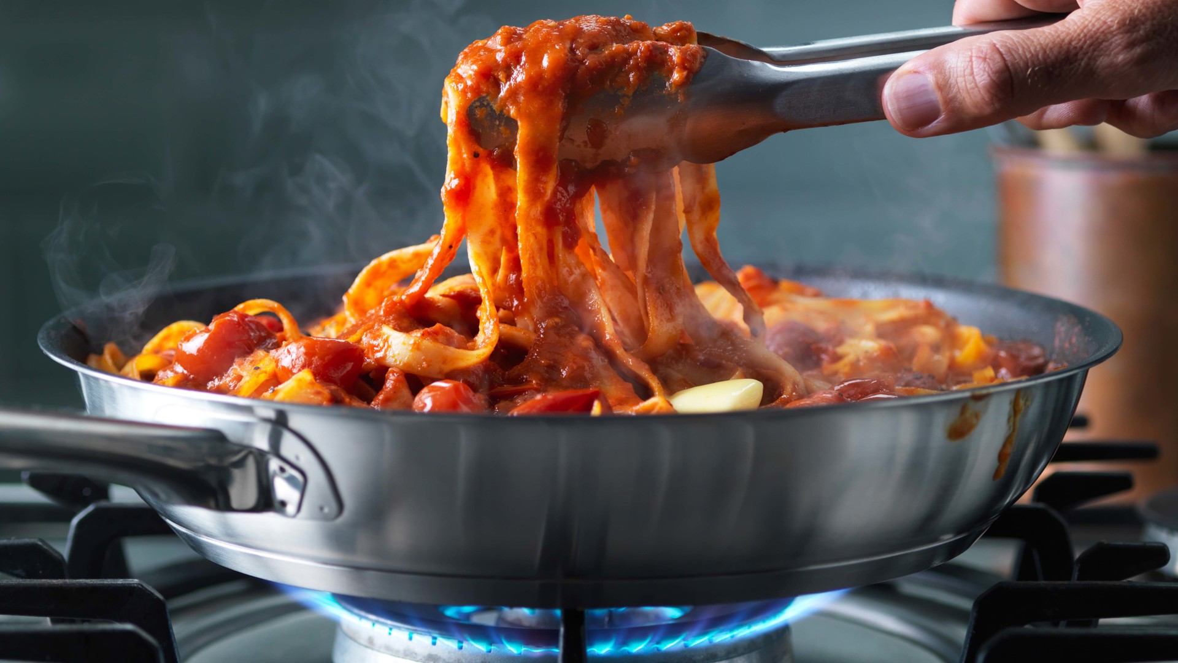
Depth to the metal tongs, please.
(1) 18.3 centimetres (2) 8.5 centimetres (3) 39.4 centimetres (4) 84.9 centimetres
=> (3)
Between the blue gas flame at (x=595, y=637) and pixel (x=500, y=174), what's the distance?
(1) 18.9 centimetres (2) 12.6 centimetres
=> (2)
Estimate the camera's range to the burner cap.
(1) 37.7 centimetres (2) 23.0 centimetres (3) 8.6 centimetres (4) 14.1 centimetres
=> (1)
Which is at less depth: the blue gas flame or pixel (x=653, y=255)?
(1) pixel (x=653, y=255) (2) the blue gas flame
=> (2)
From the camera, how far is the cooked pasta?
(1) 21.3 centimetres (2) 85.7 centimetres (3) 171.9 centimetres (4) 42.7 centimetres
=> (4)
How far does pixel (x=500, y=174) lie from the point of view of this shot?
(1) 12.8 centimetres (2) 23.2 centimetres (3) 41.8 centimetres
=> (3)
From this vantage point, how far off is pixel (x=467, y=220)?
(1) 19.1 centimetres (2) 28.5 centimetres (3) 42.3 centimetres
=> (3)
Does the gap between the lens and pixel (x=880, y=461) exceed 79 centimetres?
(1) No (2) Yes
=> (1)
